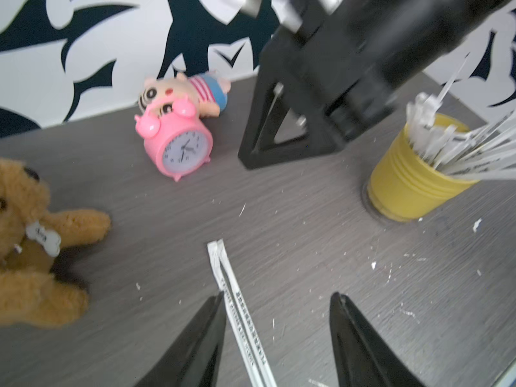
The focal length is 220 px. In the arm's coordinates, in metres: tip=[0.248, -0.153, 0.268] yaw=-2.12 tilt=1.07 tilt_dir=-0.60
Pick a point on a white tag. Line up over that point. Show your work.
White tag: at (37, 233)
Spot straight below the gripper: (260, 332)
Gap right in the picture ≈ -0.259 m
Gap up in the picture ≈ 0.086 m
Picture right, in the arm's axes = (cos(yaw), sin(yaw)) = (cos(-2.12), sin(-2.12)) = (-0.522, -0.853)
Picture up, in the arm's axes = (-sin(yaw), cos(yaw)) = (0.853, -0.522)
Move = gap right × picture right + gap up × picture up = -0.259 × (-0.522, -0.853) + 0.086 × (0.853, -0.522) = (0.209, 0.176) m
Goal = tip + move = (0.248, -0.153) + (0.209, 0.176) = (0.457, 0.023) m
Distance to move = √(0.209² + 0.176²) = 0.273 m
Already lined up (within 0.02 m)? 0.273 ≥ 0.02, so no
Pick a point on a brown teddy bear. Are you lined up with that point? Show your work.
Brown teddy bear: at (20, 296)
Spot straight below the gripper: (260, 332)
Gap right in the picture ≈ -0.217 m
Gap up in the picture ≈ 0.022 m
Picture right, in the arm's axes = (cos(yaw), sin(yaw)) = (cos(-2.12), sin(-2.12)) = (-0.522, -0.853)
Picture up, in the arm's axes = (-sin(yaw), cos(yaw)) = (0.853, -0.522)
Move = gap right × picture right + gap up × picture up = -0.217 × (-0.522, -0.853) + 0.022 × (0.853, -0.522) = (0.132, 0.174) m
Goal = tip + move = (0.248, -0.153) + (0.132, 0.174) = (0.380, 0.021) m
Distance to move = √(0.132² + 0.174²) = 0.218 m
Lined up (within 0.02 m)? 0.218 ≥ 0.02, so no
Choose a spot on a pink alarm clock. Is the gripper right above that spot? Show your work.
Pink alarm clock: at (176, 136)
Spot straight below the gripper: (260, 332)
Gap right in the picture ≈ -0.143 m
Gap up in the picture ≈ 0.244 m
Picture right, in the arm's axes = (cos(yaw), sin(yaw)) = (cos(-2.12), sin(-2.12)) = (-0.522, -0.853)
Picture up, in the arm's axes = (-sin(yaw), cos(yaw)) = (0.853, -0.522)
Move = gap right × picture right + gap up × picture up = -0.143 × (-0.522, -0.853) + 0.244 × (0.853, -0.522) = (0.283, -0.005) m
Goal = tip + move = (0.248, -0.153) + (0.283, -0.005) = (0.531, -0.158) m
Distance to move = √(0.283² + (-0.005)²) = 0.283 m
Lined up (within 0.02 m)? 0.283 ≥ 0.02, so no
